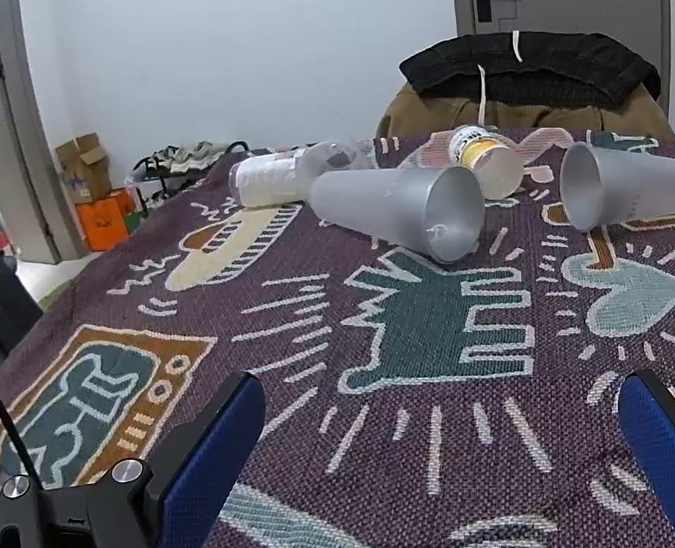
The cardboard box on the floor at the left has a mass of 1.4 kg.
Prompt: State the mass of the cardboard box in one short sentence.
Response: The cardboard box has a mass of 1.4 kg.

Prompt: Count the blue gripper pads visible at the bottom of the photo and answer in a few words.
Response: Two blue pads

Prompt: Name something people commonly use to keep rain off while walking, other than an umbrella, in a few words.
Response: A hooded raincoat

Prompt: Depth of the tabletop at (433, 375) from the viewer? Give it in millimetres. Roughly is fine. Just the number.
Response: 289

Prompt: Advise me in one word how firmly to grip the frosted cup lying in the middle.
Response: Gently

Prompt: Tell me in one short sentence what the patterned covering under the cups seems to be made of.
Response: It seems to be made of woven fabric.

